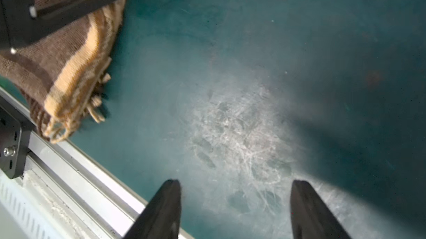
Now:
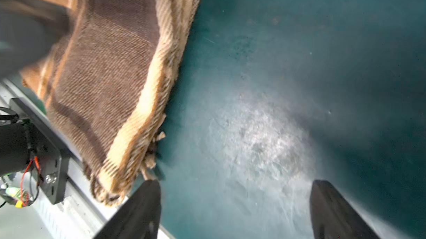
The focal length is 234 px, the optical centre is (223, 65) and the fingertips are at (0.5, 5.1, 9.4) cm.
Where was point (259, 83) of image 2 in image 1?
[227, 48]
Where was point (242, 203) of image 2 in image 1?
[207, 157]
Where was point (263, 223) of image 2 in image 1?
[225, 173]
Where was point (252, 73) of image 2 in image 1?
[221, 40]
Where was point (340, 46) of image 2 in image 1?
[297, 15]
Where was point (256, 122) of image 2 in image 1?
[222, 83]
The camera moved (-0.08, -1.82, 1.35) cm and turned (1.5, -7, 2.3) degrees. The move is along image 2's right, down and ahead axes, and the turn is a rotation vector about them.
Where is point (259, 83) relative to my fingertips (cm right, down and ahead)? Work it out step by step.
In image 1: (227, 48)
Lens distortion: small, but non-square pixels can throw off triangulation
Depth ≈ 15.2 cm
Right of the camera = (x − centre x) × depth / focal length = (259 − 223) × 15.2 / 234 = 2.3 cm
Down from the camera = (y − centre y) × depth / focal length = (83 − 65) × 15.2 / 234 = 1.2 cm
From the fingertips = (right, down, depth) − fingertips = (2.3, 1.2, 15.2) − (0.5, 5.1, 9.4) = (1.8, -3.9, 5.8) cm
Would closing now pinch that exact spot? no
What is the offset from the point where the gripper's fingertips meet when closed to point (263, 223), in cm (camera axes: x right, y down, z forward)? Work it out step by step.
In image 1: (225, 173)
Lens distortion: small
Corrected for the turn = (225, 173) rotated by (-1.5, 7, -2.3) degrees = (259, 181)
Shift in y = 181 − 223 = -42 px
Pixels from centre = 181 − 65 = 116 px
Depth = (focal length × move down − pixels from centre × move ahead) / shift = (234 × (-1.82) − 116 × 1.35) / (-42) = (-425.88 − 156.6) / (-42) = -582.48 / (-42) = 13.9 cm
Right of the camera ≈ 2.3 cm
Down from the camera ≈ 8.8 cm
From the fingertips = (right, down, depth) − fingertips = (2.3, 8.8, 13.9) − (0.5, 5.1, 9.4) = (1.8, 3.7, 4.5) cm
Would closing now pinch that exact spot? no
